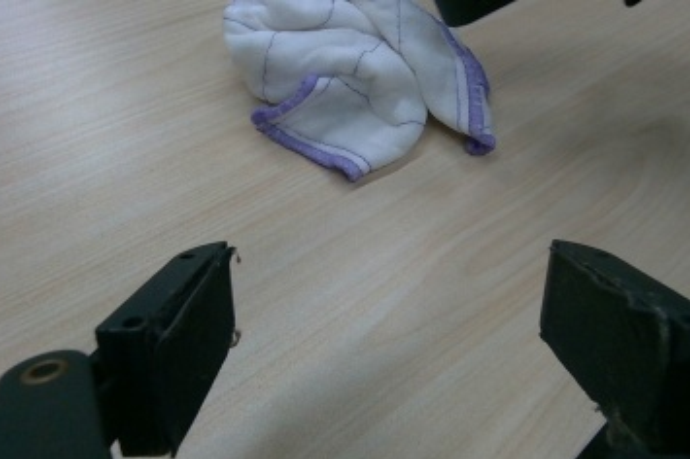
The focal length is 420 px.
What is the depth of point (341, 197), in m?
0.183
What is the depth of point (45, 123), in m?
0.196
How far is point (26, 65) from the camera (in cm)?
22.0
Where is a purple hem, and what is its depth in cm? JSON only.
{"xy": [265, 113], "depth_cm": 19.4}
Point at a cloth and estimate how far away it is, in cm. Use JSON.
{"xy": [354, 63], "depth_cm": 18.1}
